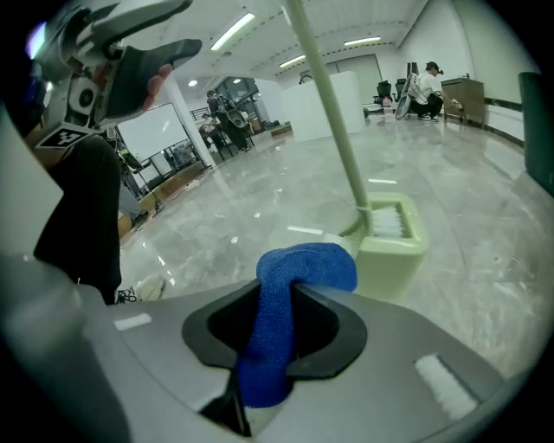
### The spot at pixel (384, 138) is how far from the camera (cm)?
67.0

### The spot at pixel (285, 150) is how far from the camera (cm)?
122.7

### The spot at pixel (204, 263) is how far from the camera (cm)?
32.6

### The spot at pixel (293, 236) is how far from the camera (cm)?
29.7

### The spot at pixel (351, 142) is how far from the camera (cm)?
77.1

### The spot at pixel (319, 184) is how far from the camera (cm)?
44.5

